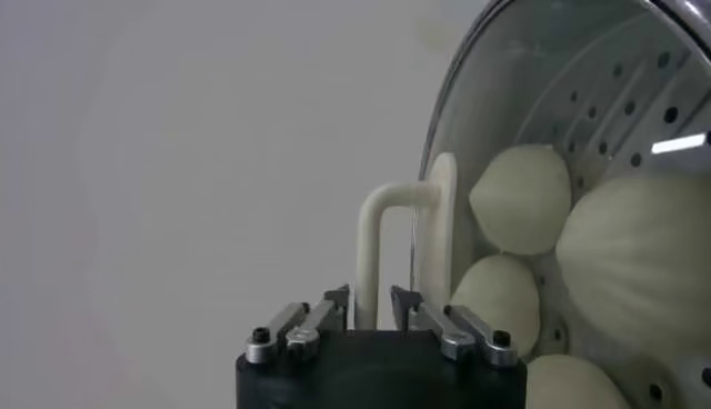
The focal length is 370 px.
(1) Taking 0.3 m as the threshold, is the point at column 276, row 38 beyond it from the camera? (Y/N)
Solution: Y
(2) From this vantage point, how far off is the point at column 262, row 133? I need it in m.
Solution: Somewhere near 0.544 m.
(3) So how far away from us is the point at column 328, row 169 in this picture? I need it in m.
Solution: It's about 0.546 m away.
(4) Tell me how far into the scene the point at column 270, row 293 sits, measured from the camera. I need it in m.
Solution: It's roughly 0.526 m from the lens.
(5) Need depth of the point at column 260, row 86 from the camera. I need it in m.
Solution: Roughly 0.550 m.
